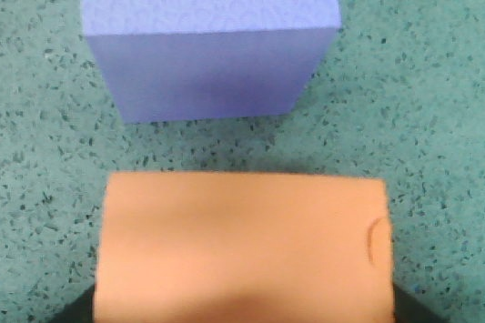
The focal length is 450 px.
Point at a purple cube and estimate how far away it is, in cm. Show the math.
Location: (178, 59)
Edge pixels: (96, 61), (319, 61)
Size in the image = 319 − 96 = 223 px
True size ≈ 6.0 cm
Depth = focal length × true size ÷ size in the image = 450 × 6.0 ÷ 223 = 12.1 cm
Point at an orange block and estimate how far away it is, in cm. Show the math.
Location: (245, 296)
Edge pixels: (94, 304), (392, 304)
Size in the image = 392 − 94 = 298 px
True size ≈ 6.0 cm
Depth = focal length × true size ÷ size in the image = 450 × 6.0 ÷ 298 = 9.1 cm
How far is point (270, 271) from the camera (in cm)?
9.1
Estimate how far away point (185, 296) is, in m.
0.09
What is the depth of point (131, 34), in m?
0.10
